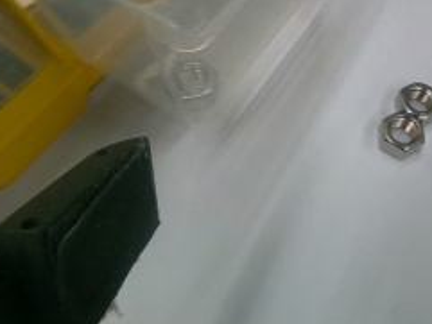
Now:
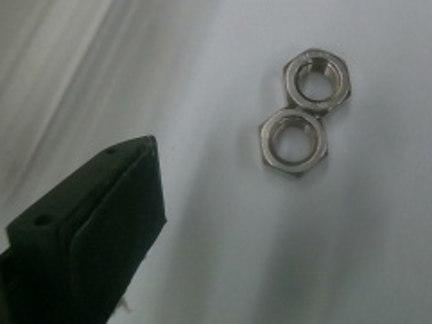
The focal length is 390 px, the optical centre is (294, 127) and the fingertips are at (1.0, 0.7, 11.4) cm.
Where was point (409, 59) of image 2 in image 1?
out of view
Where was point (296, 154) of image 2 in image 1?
[404, 139]
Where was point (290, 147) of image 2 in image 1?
[400, 135]
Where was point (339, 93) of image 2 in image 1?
out of view
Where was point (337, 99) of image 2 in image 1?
[431, 112]
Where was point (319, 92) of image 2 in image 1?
[420, 107]
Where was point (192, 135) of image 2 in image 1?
[337, 122]
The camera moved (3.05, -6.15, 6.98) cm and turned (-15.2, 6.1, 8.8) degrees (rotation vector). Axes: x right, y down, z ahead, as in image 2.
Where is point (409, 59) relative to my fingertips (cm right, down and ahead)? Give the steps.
Match in image 1: out of view, so can't triangulate
Depth ~ 14.3 cm
Right of the camera = (x - centre x) * depth / focal length = (409 - 294) * 14.3 / 390 = 4.2 cm
Down from the camera = (y - centre y) * depth / focal length = (59 - 127) * 14.3 / 390 = -2.5 cm
From the fingertips = (right, down, depth) - fingertips = (4.2, -2.5, 14.3) - (1.0, 0.7, 11.4) = (3.2, -3.2, 2.9) cm
Would closing now pinch that exact spot? no
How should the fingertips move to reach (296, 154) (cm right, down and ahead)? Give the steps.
Match in image 1: (404, 139)
Lens distortion: small
Corrected for the turn = (404, 139) rotated by (15.2, -6.1, -8.8) degrees = (356, 21)
Parallax in y = 21 - 154 = -133 px
Pixels from centre = 21 - 127 = -106 px
Depth = (focal length * move down - pixels from centre * move ahead) / parallax = (390 * (-6.15) - (-106) * 6.98) / (-133) = (-2398.5 - (-739.88)) / (-133) = -1658.62 / (-133) = 12.5 cm
Right of the camera = (x - centre x) * depth / focal length = (296 - 294) * 12.5 / 390 = 0.1 cm
Down from the camera = (y - centre y) * depth / focal length = (154 - 127) * 12.5 / 390 = 0.9 cm
From the fingertips = (right, down, depth) - fingertips = (0.1, 0.9, 12.5) - (1.0, 0.7, 11.4) = (-0.9, 0.2, 1.1) cm
Would closing now pinch that exact spot? maybe
